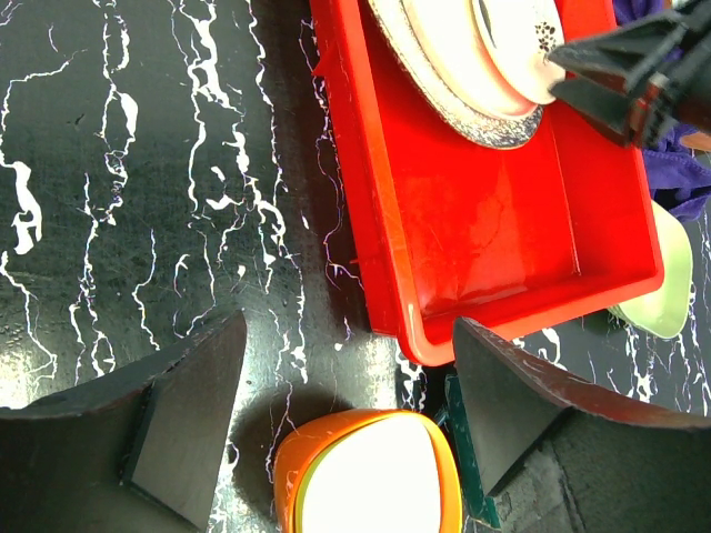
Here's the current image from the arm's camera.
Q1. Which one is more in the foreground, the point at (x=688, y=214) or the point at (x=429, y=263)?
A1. the point at (x=429, y=263)

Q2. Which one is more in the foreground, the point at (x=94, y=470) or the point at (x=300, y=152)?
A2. the point at (x=94, y=470)

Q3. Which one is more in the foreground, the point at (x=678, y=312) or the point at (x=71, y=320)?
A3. the point at (x=71, y=320)

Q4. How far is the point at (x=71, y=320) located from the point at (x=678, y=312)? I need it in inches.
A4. approx. 23 inches

